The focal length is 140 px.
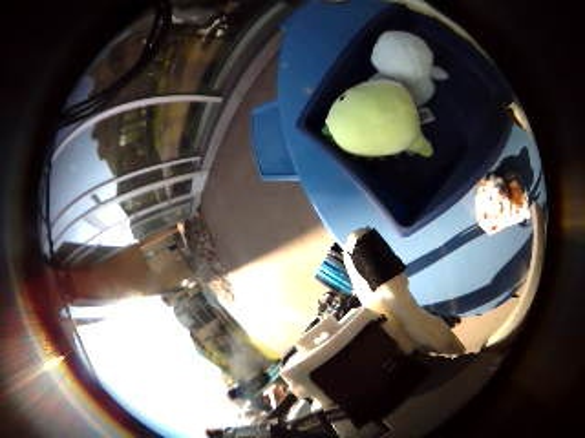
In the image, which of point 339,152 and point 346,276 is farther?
point 346,276

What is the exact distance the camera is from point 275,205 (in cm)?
159.8

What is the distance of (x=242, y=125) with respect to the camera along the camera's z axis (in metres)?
1.431

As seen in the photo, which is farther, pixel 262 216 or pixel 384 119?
pixel 262 216

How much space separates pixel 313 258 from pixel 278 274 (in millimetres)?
897

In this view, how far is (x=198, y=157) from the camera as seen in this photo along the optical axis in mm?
1892

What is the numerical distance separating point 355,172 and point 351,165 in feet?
0.045

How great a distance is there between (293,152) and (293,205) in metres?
1.103

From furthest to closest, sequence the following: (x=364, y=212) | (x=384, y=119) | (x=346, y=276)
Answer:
(x=346, y=276) → (x=364, y=212) → (x=384, y=119)

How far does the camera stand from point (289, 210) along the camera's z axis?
58.59 inches

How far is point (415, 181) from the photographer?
0.187 metres

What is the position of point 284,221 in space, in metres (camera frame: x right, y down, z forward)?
(-0.089, 0.071, 1.608)

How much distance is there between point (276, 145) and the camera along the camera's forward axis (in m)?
0.744

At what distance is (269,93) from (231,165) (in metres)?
1.136

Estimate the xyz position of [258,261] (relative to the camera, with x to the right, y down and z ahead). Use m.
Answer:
(-0.600, 0.837, 2.403)

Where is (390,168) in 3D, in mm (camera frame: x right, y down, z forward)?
(176, -84, 210)

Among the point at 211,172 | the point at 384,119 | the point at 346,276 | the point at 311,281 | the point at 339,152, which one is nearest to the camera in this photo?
the point at 384,119

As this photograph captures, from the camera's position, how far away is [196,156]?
6.128 feet

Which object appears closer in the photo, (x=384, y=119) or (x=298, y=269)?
(x=384, y=119)

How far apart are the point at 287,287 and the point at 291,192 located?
160.1 cm

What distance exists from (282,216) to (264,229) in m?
0.460

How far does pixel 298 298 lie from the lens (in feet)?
6.783

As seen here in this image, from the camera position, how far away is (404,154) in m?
0.183
